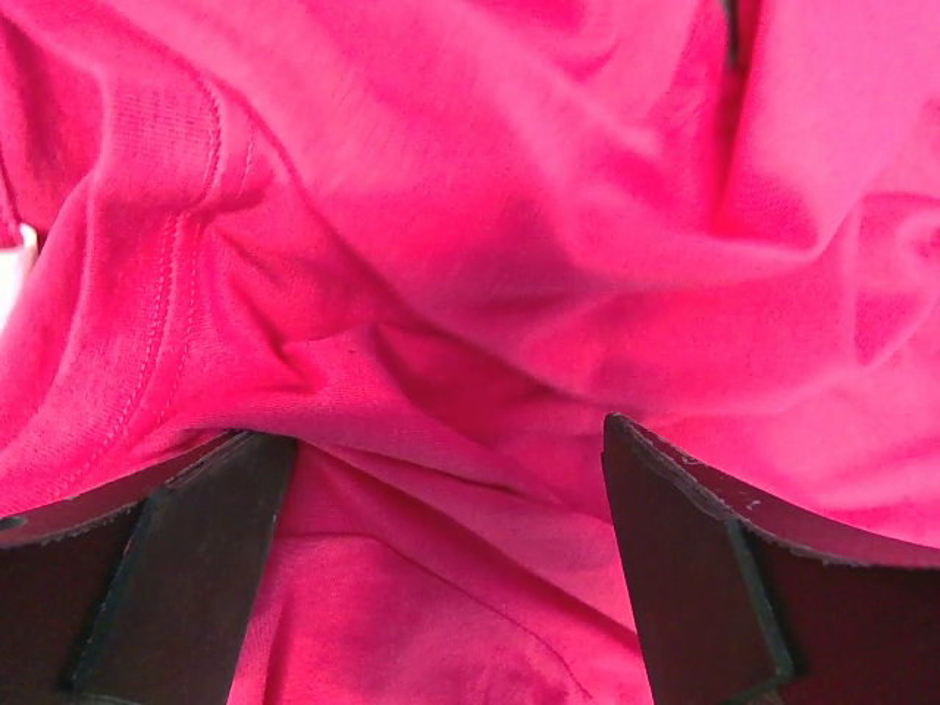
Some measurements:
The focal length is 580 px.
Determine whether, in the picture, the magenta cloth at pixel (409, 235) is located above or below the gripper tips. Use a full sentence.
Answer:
In the picture, the magenta cloth at pixel (409, 235) is above the gripper tips.
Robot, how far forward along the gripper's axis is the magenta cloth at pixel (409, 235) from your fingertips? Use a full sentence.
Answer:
In the pointing direction, the distance still to close between the jaws and the magenta cloth at pixel (409, 235) is 0.014 m.
